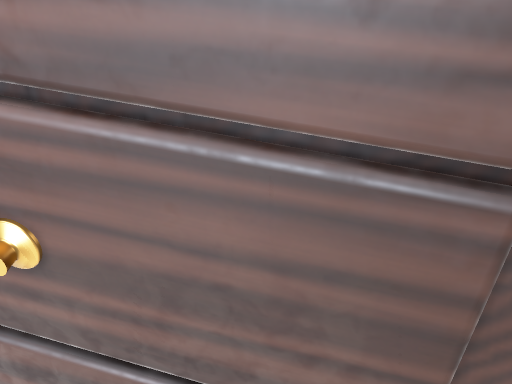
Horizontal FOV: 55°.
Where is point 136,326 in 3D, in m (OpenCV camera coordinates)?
(-0.115, 0.129, 0.470)

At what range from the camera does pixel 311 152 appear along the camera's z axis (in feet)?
1.089

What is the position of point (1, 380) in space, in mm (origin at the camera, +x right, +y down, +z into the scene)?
(-315, 234, 607)

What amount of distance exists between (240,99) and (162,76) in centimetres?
5.4

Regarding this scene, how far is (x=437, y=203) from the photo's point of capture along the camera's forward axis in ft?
1.023

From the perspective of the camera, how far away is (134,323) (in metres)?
0.468

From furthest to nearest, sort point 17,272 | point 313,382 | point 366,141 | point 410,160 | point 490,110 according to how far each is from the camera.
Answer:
point 17,272, point 313,382, point 410,160, point 366,141, point 490,110

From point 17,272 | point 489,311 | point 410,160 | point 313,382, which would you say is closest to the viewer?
point 410,160

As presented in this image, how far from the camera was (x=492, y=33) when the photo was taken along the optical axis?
251 mm

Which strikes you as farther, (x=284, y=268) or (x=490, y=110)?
(x=284, y=268)

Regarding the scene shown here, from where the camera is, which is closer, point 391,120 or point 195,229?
point 391,120

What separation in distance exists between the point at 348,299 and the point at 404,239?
7.3 cm

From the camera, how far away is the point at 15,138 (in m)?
0.382

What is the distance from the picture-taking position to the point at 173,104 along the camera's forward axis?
32.7 centimetres

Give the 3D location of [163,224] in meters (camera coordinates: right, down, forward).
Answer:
(-0.073, 0.026, 0.388)

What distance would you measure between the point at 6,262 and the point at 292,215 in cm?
25.9

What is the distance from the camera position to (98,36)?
31.5 centimetres

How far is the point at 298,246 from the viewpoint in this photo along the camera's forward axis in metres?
0.362

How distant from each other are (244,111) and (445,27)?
126 mm

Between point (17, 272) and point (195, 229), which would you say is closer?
point (195, 229)

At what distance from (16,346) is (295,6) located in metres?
0.493

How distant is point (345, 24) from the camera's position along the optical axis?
10.58 inches
